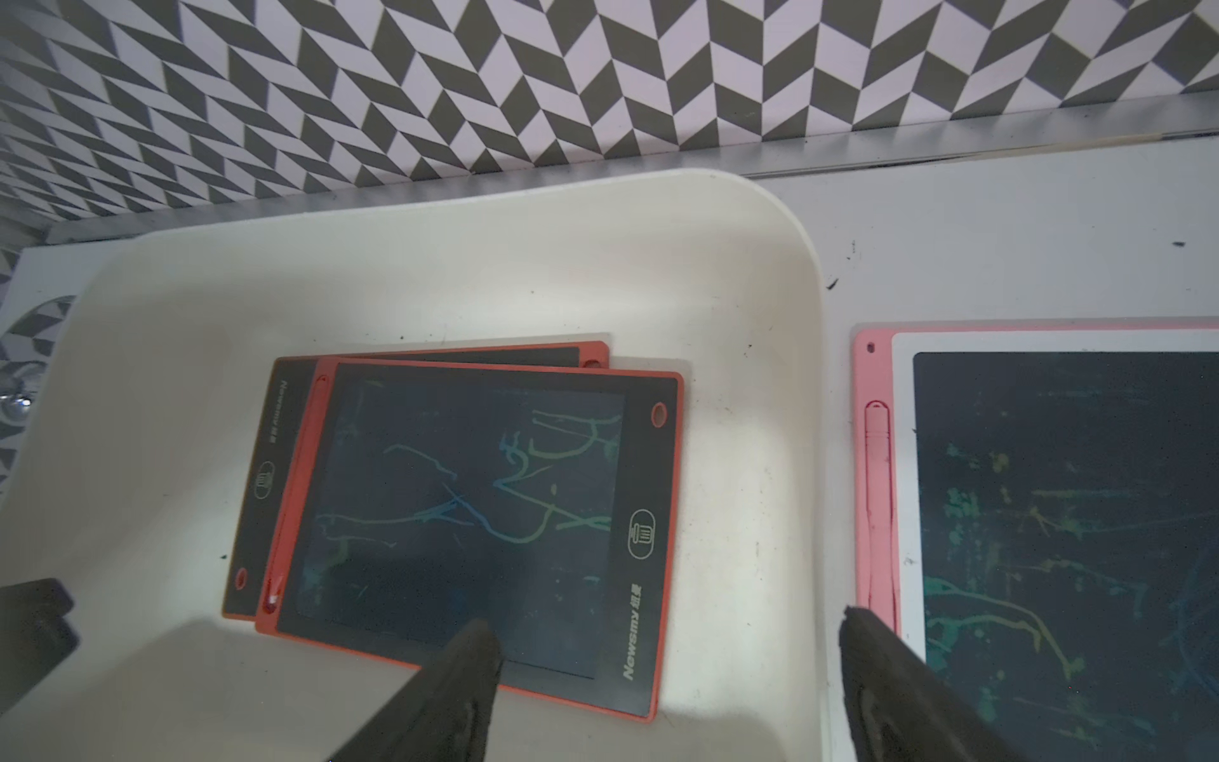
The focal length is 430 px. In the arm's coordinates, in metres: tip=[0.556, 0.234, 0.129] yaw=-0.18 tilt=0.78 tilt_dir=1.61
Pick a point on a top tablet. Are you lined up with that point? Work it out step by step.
Top tablet: pixel (482, 501)
Going straight down, the gripper lands at: (679, 584)
Gap right in the image ≈ -0.098 m
Gap up in the image ≈ 0.034 m
Image right, in the arm's axes = (cos(yaw), sin(yaw)) = (cos(-0.18), sin(-0.18)) = (0.984, -0.179)
Image up, in the arm's axes = (-sin(yaw), cos(yaw)) = (0.179, 0.984)
Move = gap right × image right + gap up × image up = -0.098 × (0.984, -0.179) + 0.034 × (0.179, 0.984) = (-0.090, 0.051) m
Target = tip + move = (0.556, 0.234) + (-0.090, 0.051) = (0.466, 0.285) m
Length of the move = √((-0.090)² + 0.051²) = 0.103 m
Lined up (within 0.02 m)? 0.103 ≥ 0.02, so no
